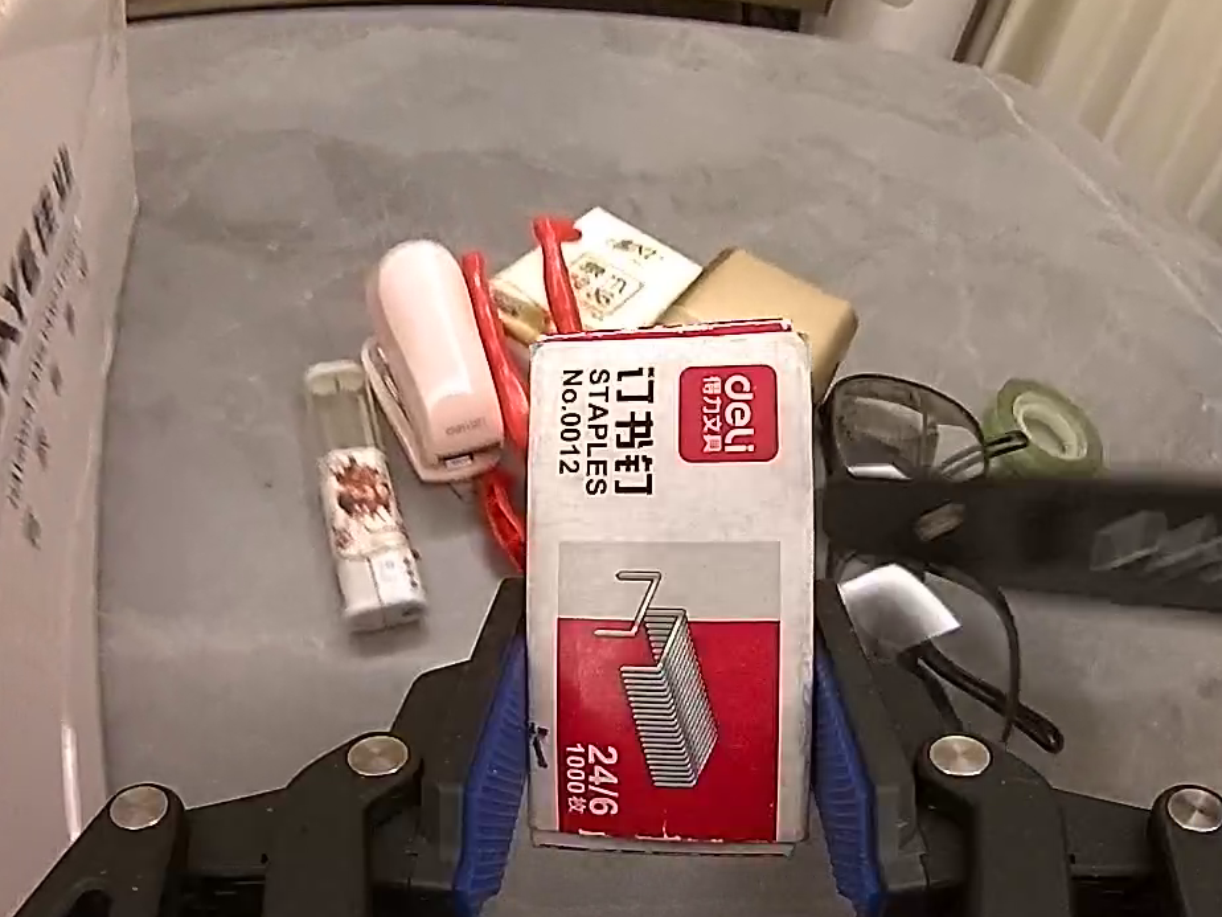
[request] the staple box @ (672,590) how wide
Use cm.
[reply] Something like 3.6 cm.
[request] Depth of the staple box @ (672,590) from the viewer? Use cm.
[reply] It's about 10.0 cm away.
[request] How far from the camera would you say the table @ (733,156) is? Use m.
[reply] It's roughly 0.413 m from the lens.
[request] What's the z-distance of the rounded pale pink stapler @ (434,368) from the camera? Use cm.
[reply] Approximately 20.8 cm.
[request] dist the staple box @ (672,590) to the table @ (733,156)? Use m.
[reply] roughly 0.348 m
